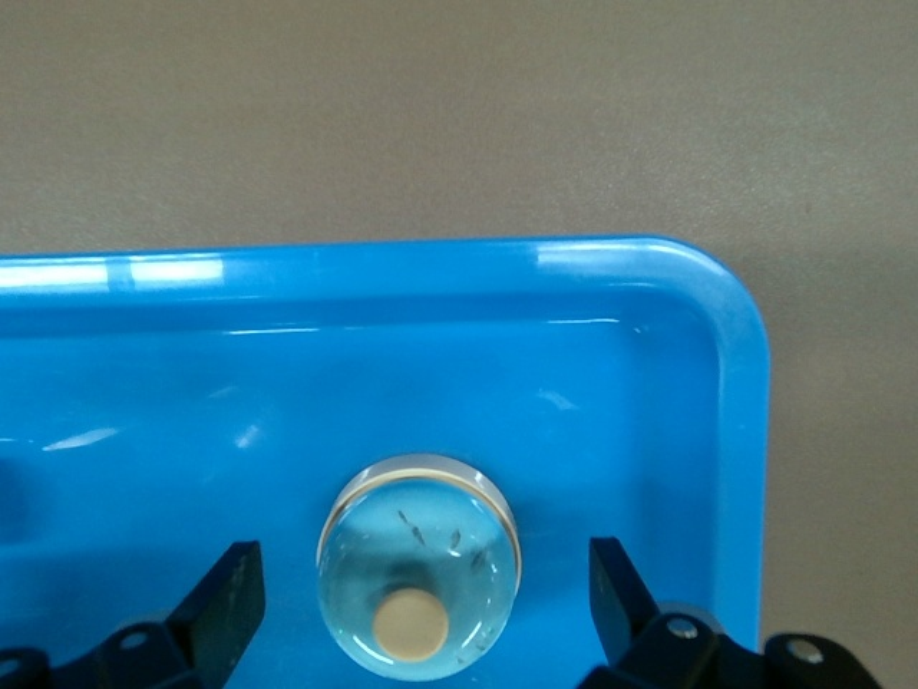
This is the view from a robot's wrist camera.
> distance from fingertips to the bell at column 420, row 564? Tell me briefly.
1.4 cm from the fingertips.
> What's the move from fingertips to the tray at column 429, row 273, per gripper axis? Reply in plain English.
0.2 cm right, 8.0 cm up and 1.1 cm back to reach the tray at column 429, row 273.
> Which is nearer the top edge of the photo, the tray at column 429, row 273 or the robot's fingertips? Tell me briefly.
The tray at column 429, row 273 is nearer the top of the photo than the robot's fingertips.
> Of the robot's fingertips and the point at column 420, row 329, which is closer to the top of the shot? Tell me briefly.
The point at column 420, row 329 is closer to the top edge than the robot's fingertips.
